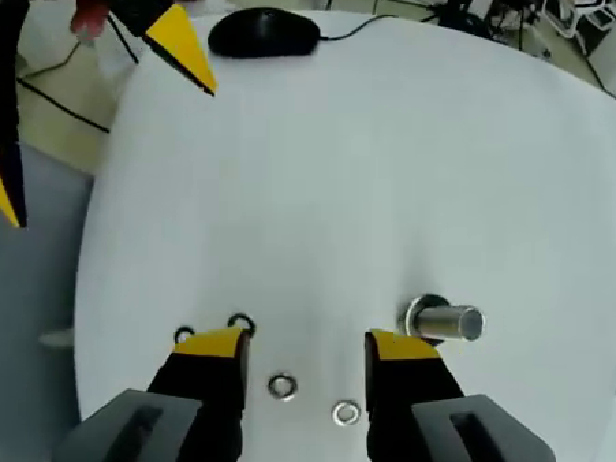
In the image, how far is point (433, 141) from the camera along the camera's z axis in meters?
0.224

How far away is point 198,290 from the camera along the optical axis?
0.187m

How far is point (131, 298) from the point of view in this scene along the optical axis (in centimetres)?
18.2

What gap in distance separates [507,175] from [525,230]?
2.09 inches

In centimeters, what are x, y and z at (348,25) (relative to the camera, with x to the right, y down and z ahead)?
(4.8, -22.5, 25.9)

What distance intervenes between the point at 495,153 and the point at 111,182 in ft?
1.139

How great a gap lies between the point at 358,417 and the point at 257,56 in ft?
1.034

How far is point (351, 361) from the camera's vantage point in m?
0.178

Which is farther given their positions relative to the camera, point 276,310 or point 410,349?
point 276,310

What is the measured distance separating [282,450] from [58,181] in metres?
0.275

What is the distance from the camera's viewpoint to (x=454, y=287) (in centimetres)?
19.3

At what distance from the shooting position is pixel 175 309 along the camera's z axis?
0.182 m

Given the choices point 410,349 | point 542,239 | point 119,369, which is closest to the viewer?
point 410,349

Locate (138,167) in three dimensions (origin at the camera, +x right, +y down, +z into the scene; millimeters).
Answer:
(-142, -51, 209)

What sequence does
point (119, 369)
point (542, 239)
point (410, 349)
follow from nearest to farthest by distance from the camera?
point (410, 349) < point (119, 369) < point (542, 239)

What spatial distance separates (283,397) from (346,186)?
15.5 cm

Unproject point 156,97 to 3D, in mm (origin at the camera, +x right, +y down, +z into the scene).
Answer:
(-145, -125, 228)

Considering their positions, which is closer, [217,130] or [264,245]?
[264,245]

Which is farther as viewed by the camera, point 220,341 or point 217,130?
point 217,130

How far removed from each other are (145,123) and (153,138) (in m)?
0.023

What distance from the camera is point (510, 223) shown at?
208 mm

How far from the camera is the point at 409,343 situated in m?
0.095

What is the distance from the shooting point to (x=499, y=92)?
24.7 centimetres
